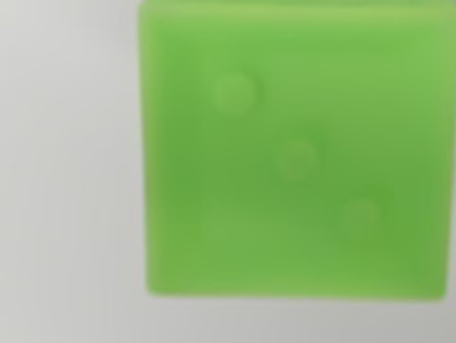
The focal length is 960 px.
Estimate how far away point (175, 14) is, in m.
0.159
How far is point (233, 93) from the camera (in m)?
0.163
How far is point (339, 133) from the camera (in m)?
0.167
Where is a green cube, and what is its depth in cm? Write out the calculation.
Position in the image: (299, 72)
Edge pixels: (144, 122), (454, 127)
Size in the image = sqrt((454 - 144)**2 + (127 - 122)**2) = 310 px
Real size ~ 5.4 cm
Depth = focal length * real size / size in the image = 960 * 5.4 / 310 = 16.7 cm
